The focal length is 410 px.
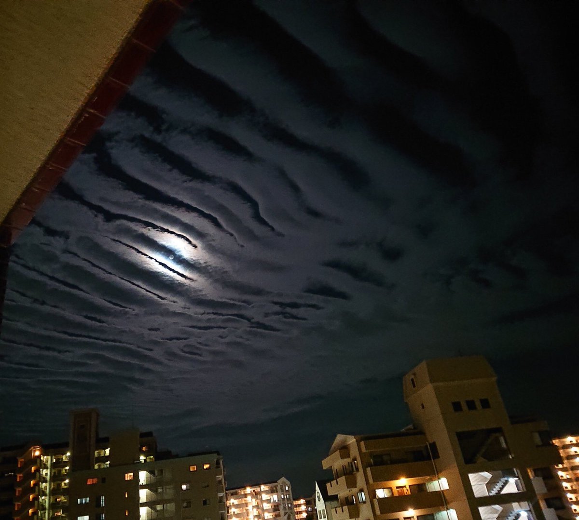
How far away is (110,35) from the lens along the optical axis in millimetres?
3408

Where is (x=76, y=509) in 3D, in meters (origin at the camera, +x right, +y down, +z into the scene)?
(-25.82, 30.30, 50.38)

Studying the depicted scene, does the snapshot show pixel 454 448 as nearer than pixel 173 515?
Yes

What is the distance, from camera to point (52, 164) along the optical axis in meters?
4.24

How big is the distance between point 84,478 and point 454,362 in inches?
1868

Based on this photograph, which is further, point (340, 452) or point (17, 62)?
point (340, 452)

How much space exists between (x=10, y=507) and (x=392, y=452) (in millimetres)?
59519

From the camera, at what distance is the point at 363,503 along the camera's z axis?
33.4m

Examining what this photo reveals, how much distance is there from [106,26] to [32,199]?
2174mm

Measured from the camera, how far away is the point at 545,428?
36000 millimetres

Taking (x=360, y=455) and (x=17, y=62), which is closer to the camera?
(x=17, y=62)

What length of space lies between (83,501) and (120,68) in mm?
61545

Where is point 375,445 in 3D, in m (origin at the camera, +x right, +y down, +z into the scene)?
(7.05, 15.25, 34.12)

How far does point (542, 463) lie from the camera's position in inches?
1287

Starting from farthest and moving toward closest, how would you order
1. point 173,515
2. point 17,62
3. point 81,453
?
point 81,453
point 173,515
point 17,62

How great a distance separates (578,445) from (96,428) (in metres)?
85.4

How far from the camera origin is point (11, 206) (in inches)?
176

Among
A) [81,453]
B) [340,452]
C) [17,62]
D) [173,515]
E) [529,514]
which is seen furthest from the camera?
[81,453]

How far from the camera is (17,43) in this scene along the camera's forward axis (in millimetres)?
3217

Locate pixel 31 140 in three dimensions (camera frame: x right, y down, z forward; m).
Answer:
(-2.46, -1.14, 3.95)

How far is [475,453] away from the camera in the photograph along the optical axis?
32.2 meters

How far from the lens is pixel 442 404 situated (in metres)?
33.2

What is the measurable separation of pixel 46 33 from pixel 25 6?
0.22 metres
